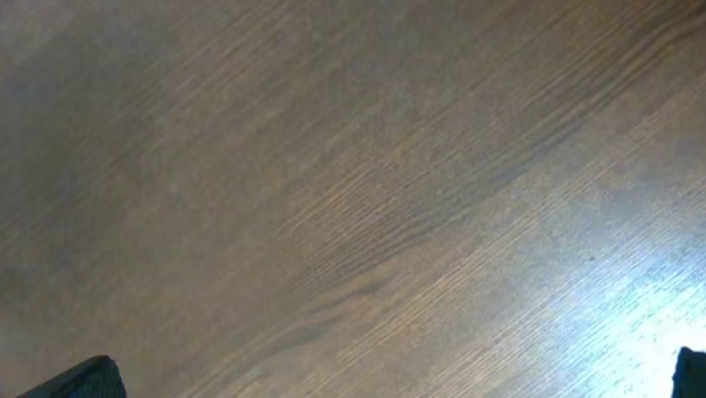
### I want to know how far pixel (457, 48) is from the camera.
~35.3 cm

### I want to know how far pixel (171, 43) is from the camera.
~36.9 cm

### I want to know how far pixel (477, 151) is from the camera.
~34.9 cm

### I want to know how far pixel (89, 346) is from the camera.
~36.5 cm

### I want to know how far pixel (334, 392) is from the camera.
~35.0 cm

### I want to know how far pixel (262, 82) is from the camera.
~36.3 cm

